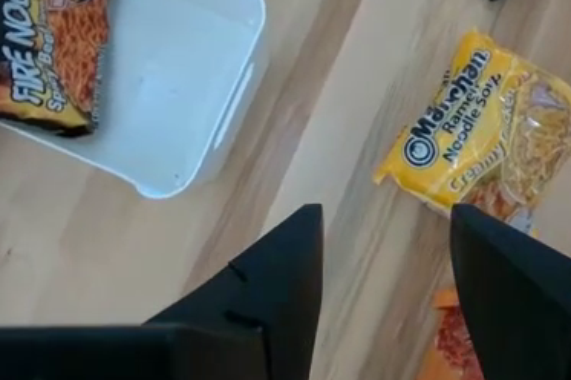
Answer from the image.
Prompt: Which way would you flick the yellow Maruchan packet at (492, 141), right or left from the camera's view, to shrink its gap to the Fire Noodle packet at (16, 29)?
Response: Left

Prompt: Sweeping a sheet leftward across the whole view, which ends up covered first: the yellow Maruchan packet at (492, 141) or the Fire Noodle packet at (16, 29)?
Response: The yellow Maruchan packet

